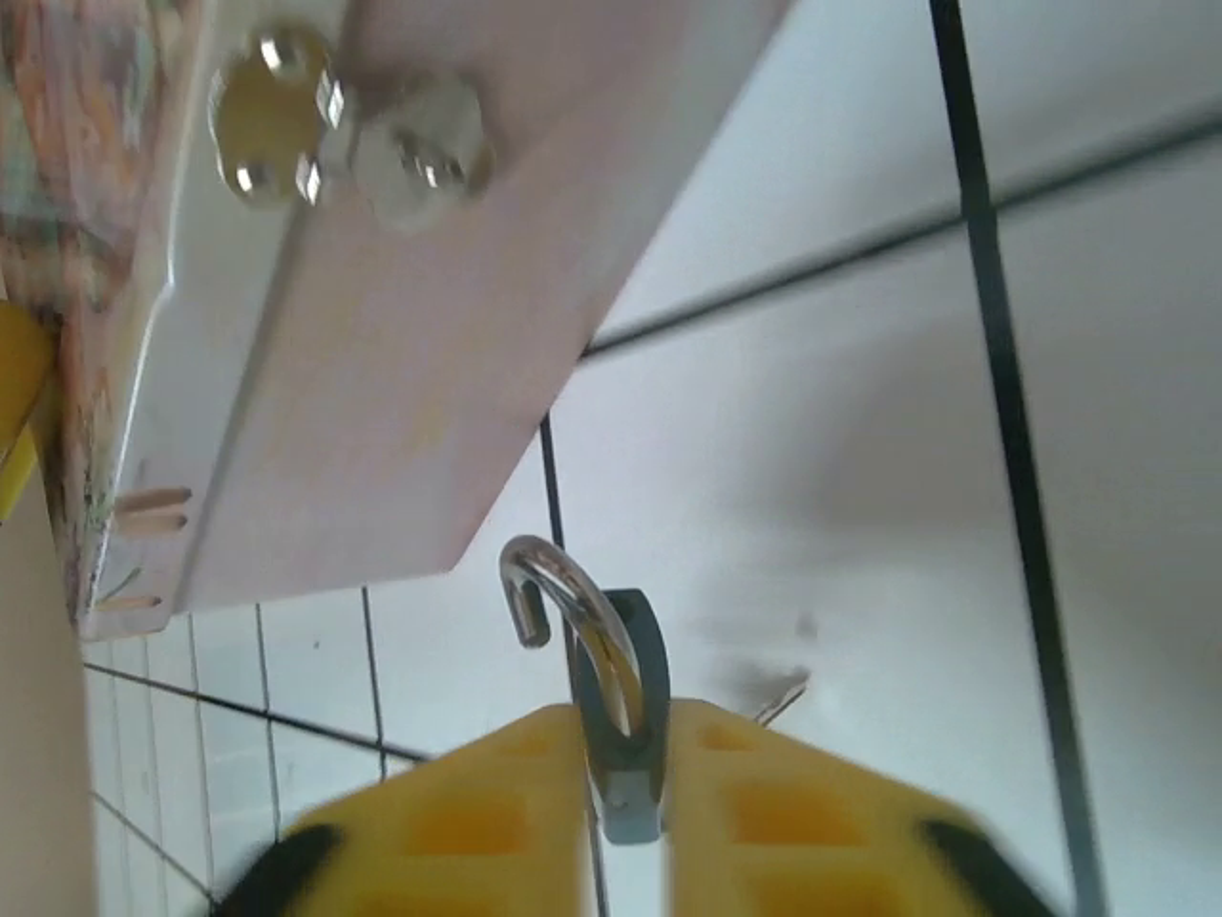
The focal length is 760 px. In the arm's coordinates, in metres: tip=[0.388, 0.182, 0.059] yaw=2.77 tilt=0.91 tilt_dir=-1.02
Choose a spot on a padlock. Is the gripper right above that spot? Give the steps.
Padlock: pixel (629, 717)
Where the gripper would land: (632, 743)
Gap right in the image ≈ -0.002 m
Gap up in the image ≈ 0.002 m
Image right, in the arm's axes = (cos(yaw), sin(yaw)) = (cos(2.77), sin(2.77)) = (-0.932, 0.363)
Image up, in the arm's axes = (-sin(yaw), cos(yaw)) = (-0.363, -0.932)
Move = gap right × image right + gap up × image up = -0.002 × (-0.932, 0.363) + 0.002 × (-0.363, -0.932) = (0.001, -0.003) m
Goal = tip + move = (0.388, 0.182) + (0.001, -0.003) = (0.389, 0.179) m
Distance to move = √(0.001² + (-0.003)²) = 0.003 m
Lined up (within 0.02 m)? 0.003 < 0.02, so yes
